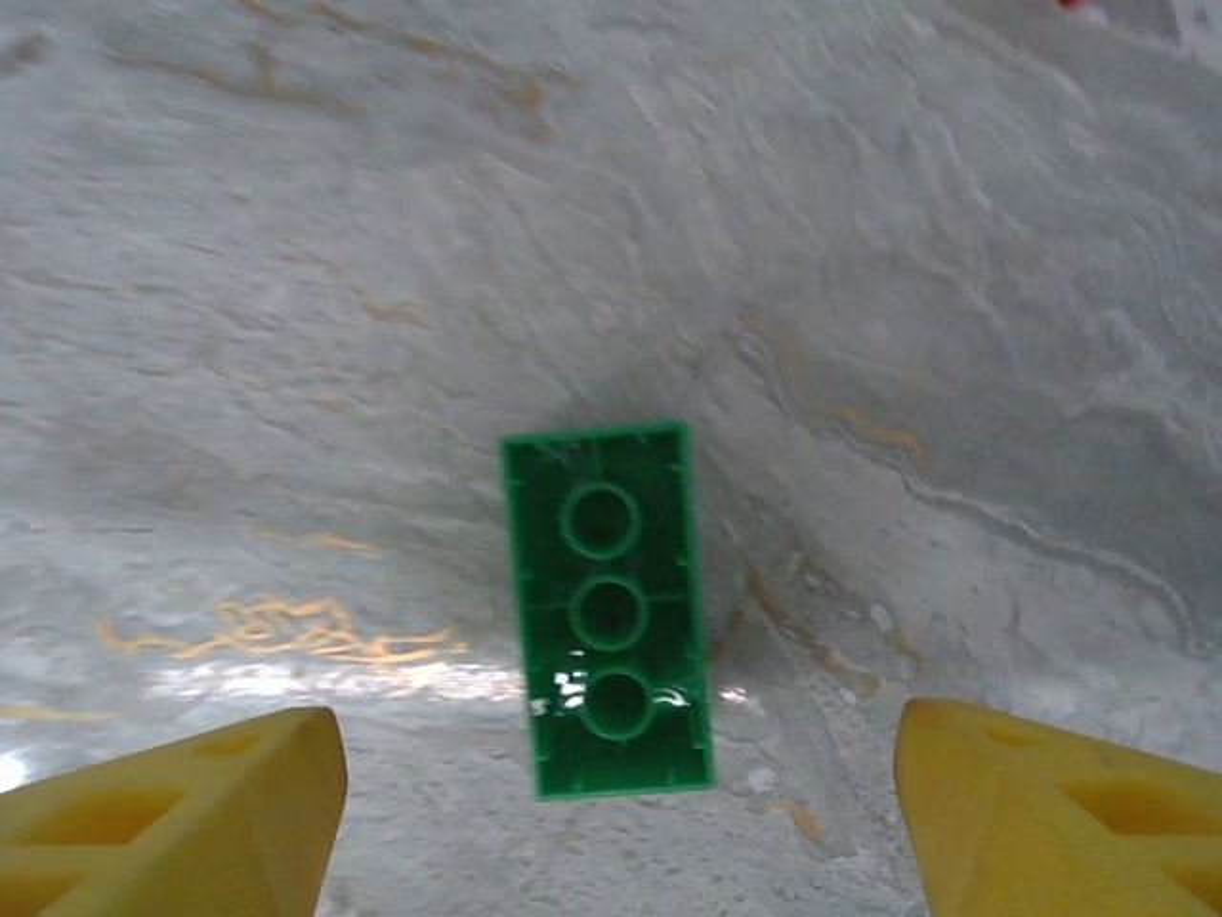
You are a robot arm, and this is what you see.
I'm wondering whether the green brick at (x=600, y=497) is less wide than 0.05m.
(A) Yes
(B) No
(A) Yes

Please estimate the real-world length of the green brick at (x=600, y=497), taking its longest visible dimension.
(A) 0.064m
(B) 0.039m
(A) 0.064m

